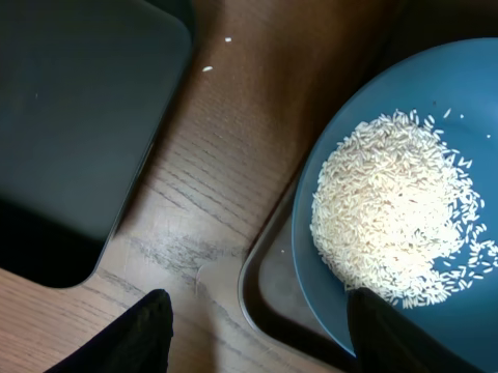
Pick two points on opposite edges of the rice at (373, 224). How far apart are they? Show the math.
True size ≈ 11.4 cm
Edges: (318, 251), (470, 179)
Size in pixels = √((470 − 318)² + (251 − 179)²) = 168 px
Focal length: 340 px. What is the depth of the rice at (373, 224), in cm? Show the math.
Distance = focal length × true size / size in pixels = 340 × 11.4 / 168 = 23.1 cm
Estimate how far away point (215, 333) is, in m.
0.252
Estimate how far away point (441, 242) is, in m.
0.234
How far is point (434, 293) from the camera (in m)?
0.243
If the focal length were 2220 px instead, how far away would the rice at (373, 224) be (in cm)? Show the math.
Distance = focal length × true size / size in pixels = 2220 × 11.4 / 168 = 150.6 cm
